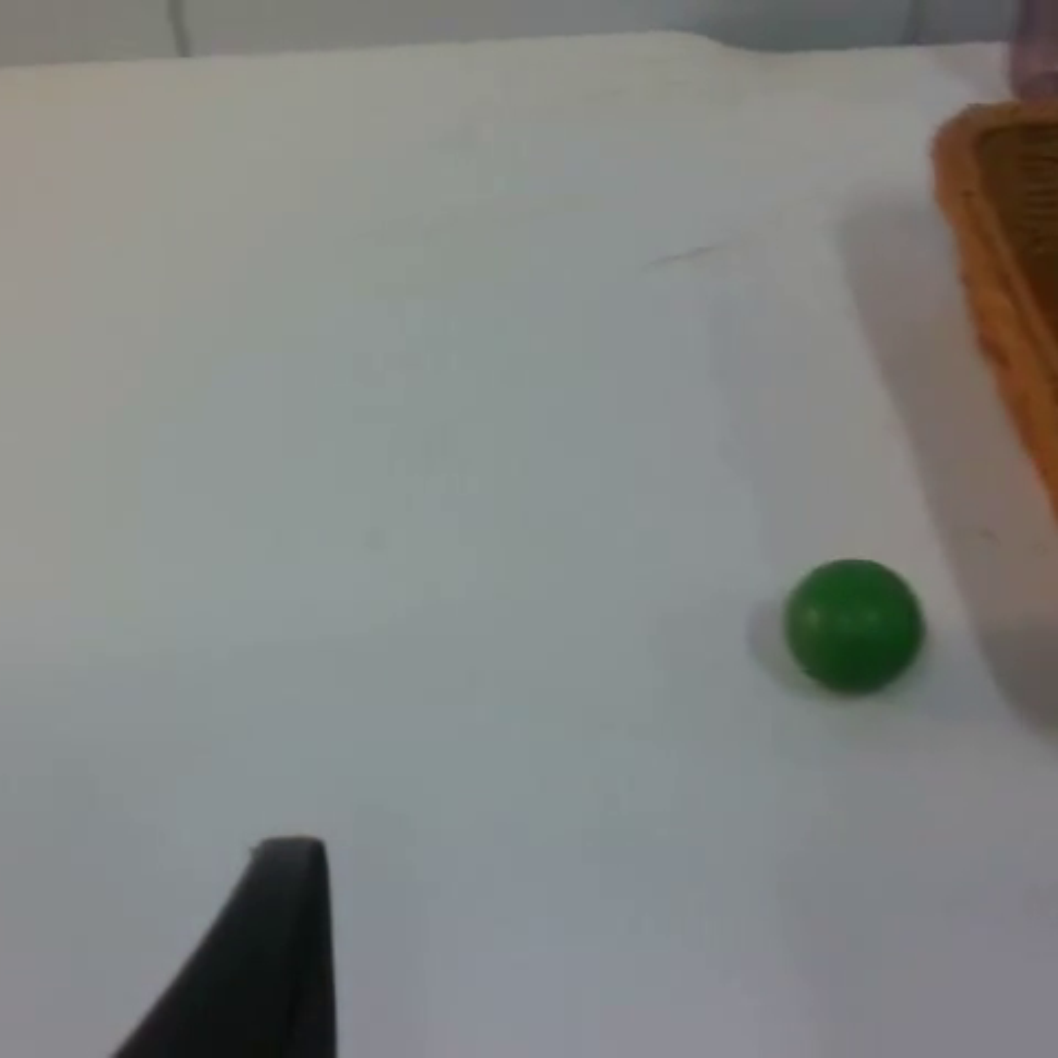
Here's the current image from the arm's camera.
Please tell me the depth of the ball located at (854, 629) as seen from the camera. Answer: around 44.0 centimeters
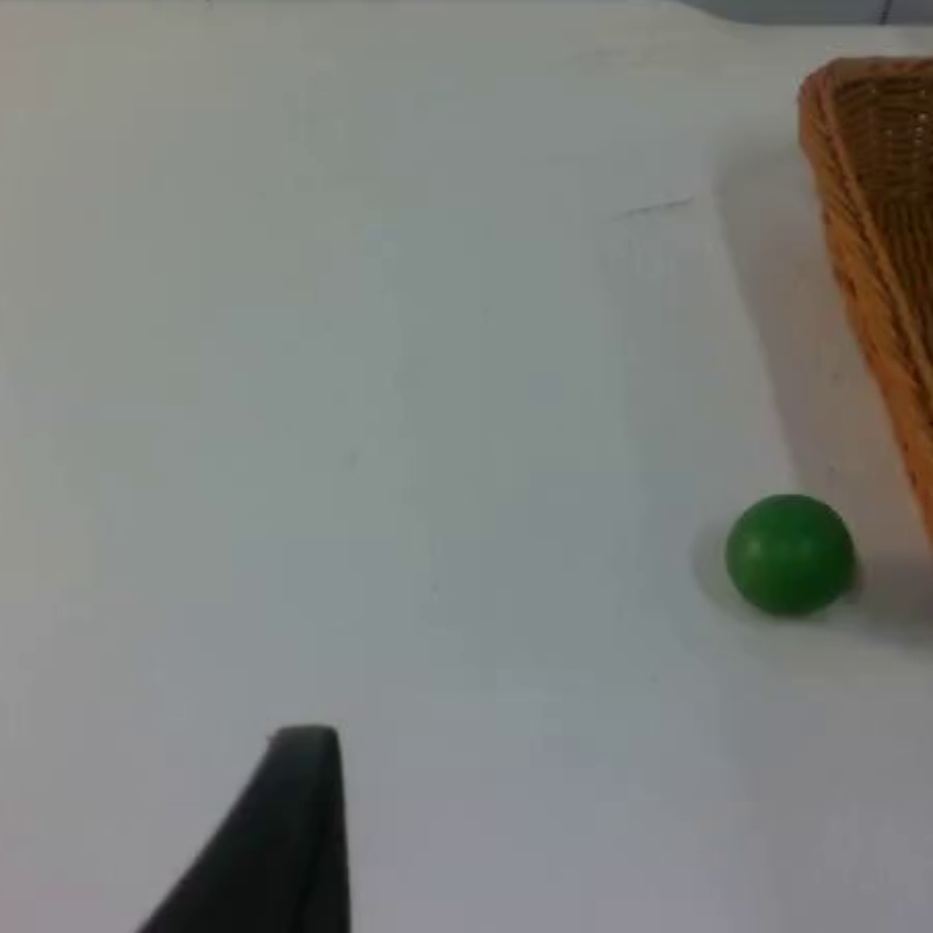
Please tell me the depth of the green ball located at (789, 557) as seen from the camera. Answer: around 44.2 centimeters
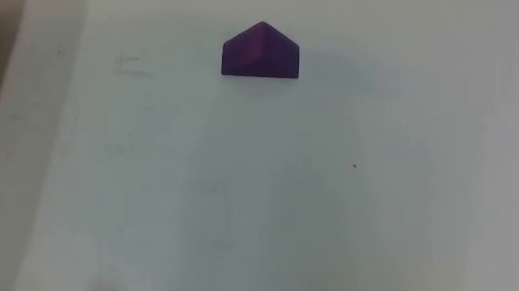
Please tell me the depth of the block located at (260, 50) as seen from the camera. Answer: around 42.6 centimeters
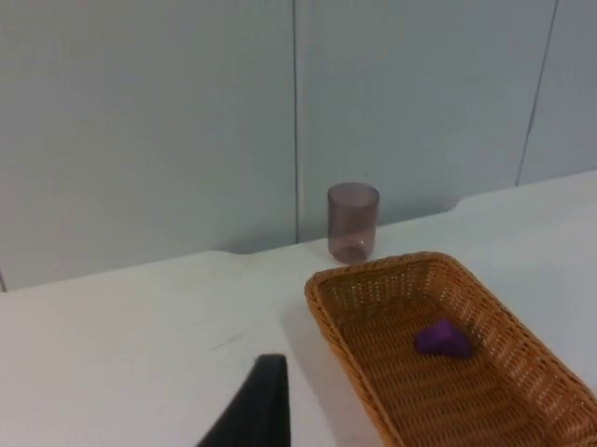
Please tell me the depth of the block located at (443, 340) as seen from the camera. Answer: around 62.0 centimeters
